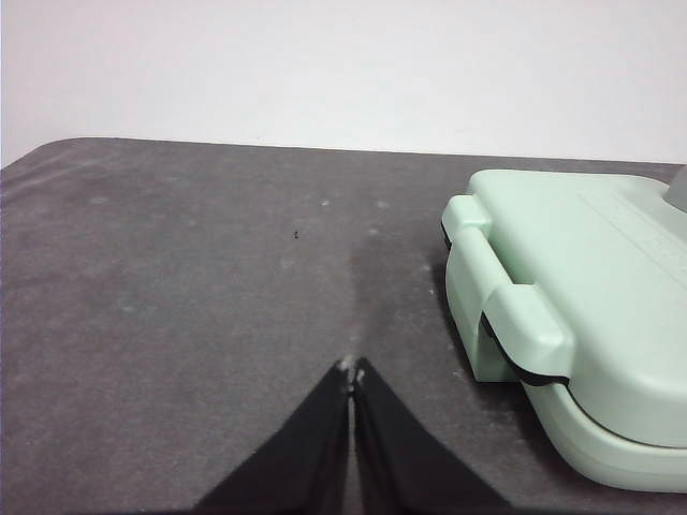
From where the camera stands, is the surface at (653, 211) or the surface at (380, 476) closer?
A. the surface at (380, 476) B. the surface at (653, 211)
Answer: A. the surface at (380, 476)
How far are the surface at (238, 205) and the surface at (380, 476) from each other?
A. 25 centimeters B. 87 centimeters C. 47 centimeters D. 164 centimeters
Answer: C. 47 centimeters
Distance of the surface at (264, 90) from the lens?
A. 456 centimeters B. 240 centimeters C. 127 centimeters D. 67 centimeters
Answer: D. 67 centimeters
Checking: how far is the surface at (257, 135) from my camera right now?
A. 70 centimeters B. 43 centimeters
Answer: A. 70 centimeters
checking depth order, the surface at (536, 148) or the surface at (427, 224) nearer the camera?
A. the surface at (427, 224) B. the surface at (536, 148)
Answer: A. the surface at (427, 224)
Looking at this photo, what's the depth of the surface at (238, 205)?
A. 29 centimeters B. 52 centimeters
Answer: B. 52 centimeters
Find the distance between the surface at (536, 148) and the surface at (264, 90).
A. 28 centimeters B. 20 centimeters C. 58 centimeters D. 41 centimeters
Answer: D. 41 centimeters
